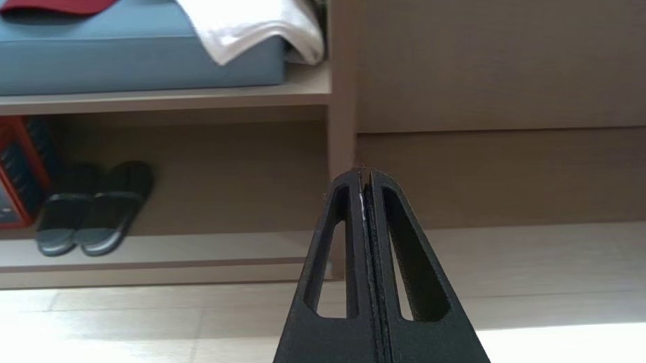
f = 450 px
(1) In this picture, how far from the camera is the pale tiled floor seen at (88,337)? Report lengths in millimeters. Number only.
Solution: 833
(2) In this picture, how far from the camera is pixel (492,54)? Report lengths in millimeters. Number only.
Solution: 1178
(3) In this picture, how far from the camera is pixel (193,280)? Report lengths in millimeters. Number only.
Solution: 913
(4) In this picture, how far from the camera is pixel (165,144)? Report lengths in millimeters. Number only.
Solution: 1180
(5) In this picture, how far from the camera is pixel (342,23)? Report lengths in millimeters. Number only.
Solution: 598
